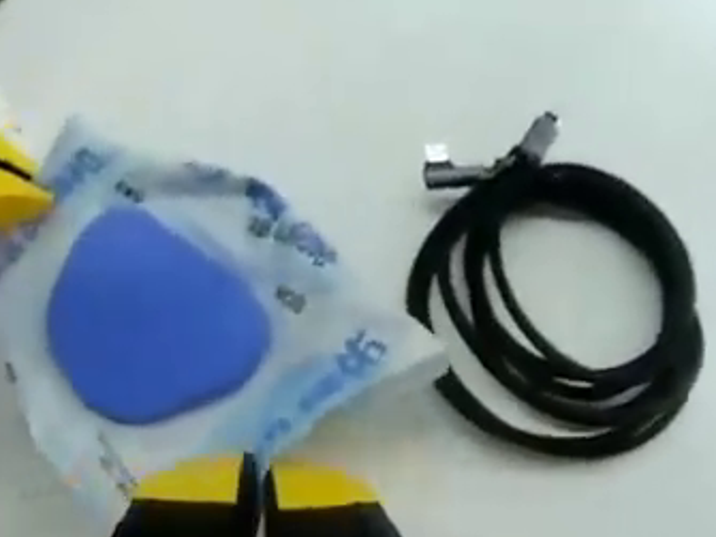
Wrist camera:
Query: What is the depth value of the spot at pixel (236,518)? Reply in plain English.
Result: The distance between the lens and the spot at pixel (236,518) is 7.6 cm.
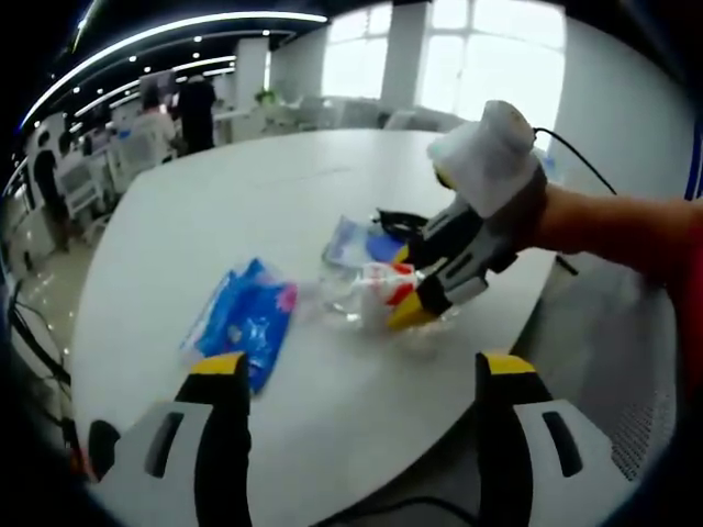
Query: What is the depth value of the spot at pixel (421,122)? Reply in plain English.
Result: The distance between the lens and the spot at pixel (421,122) is 253.2 cm.
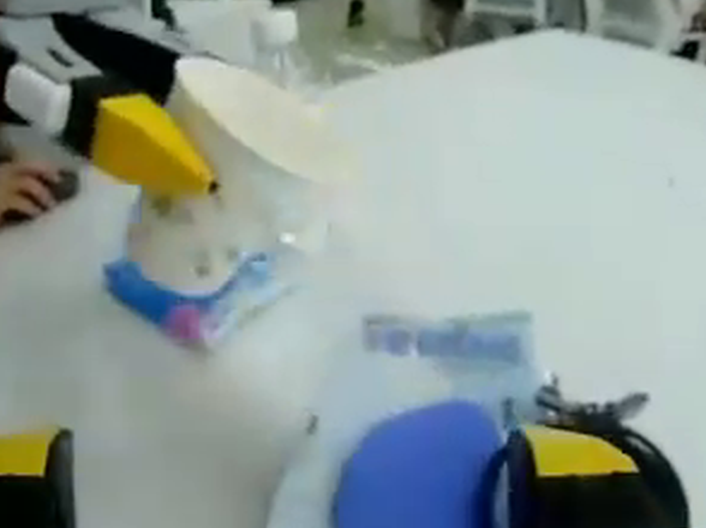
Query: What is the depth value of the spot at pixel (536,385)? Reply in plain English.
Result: The distance between the lens and the spot at pixel (536,385) is 25.8 cm.
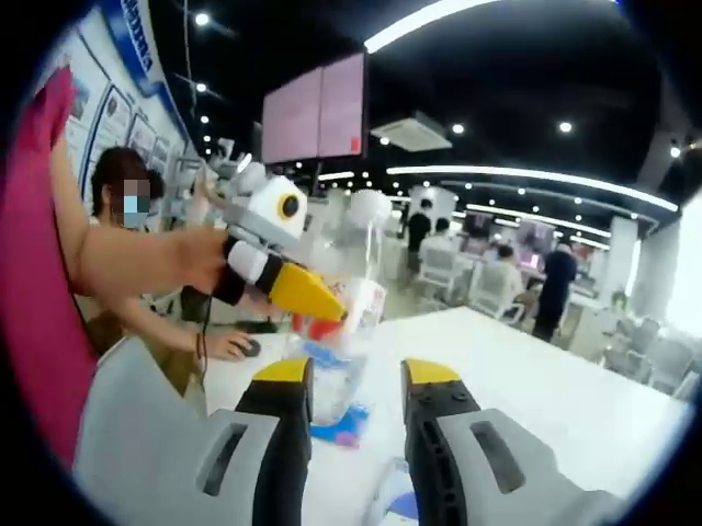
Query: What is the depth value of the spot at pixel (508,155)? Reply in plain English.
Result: The distance between the lens and the spot at pixel (508,155) is 315.6 cm.
